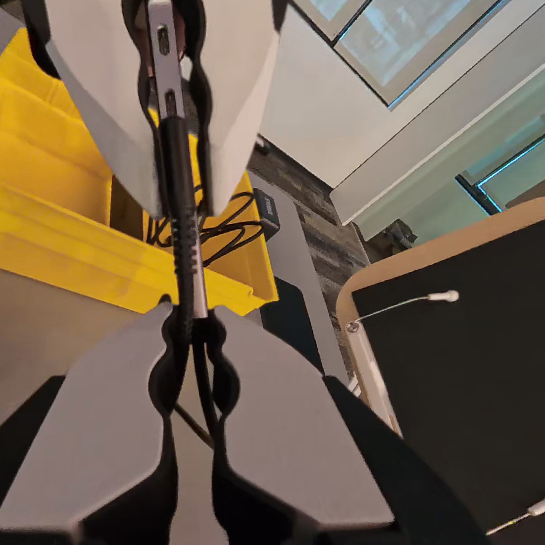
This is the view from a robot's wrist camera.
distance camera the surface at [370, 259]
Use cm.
367.0

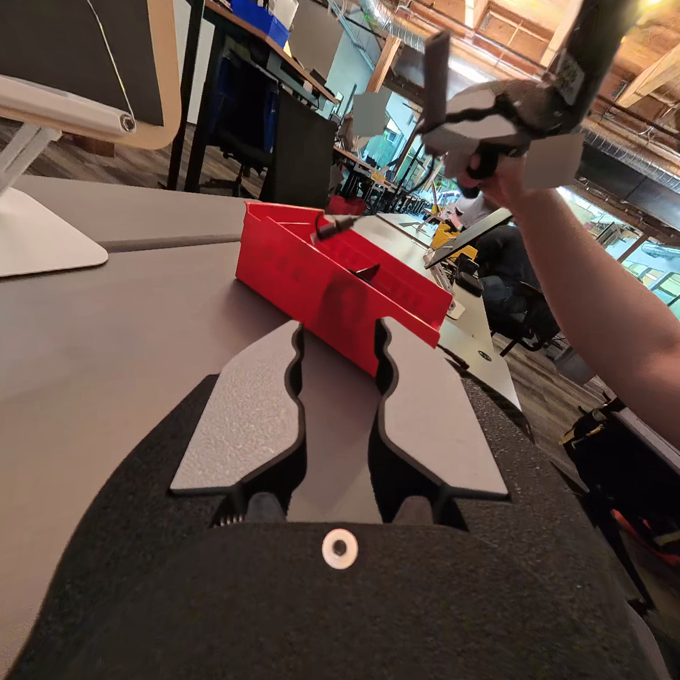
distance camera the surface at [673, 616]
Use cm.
136.2

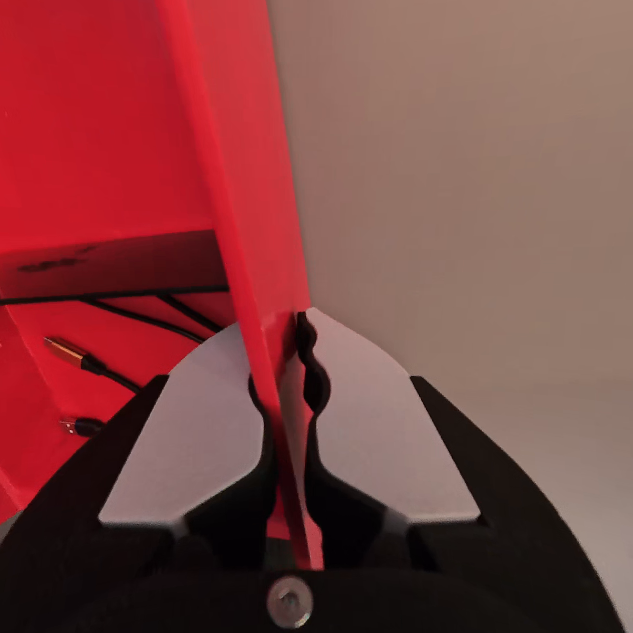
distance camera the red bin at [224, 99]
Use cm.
7.5

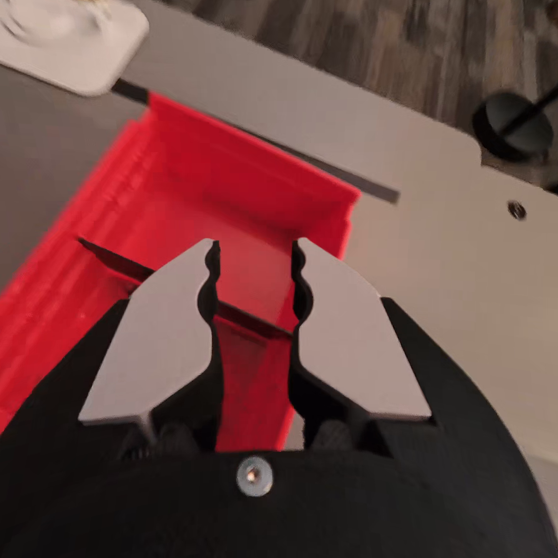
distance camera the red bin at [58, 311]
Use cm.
24.8

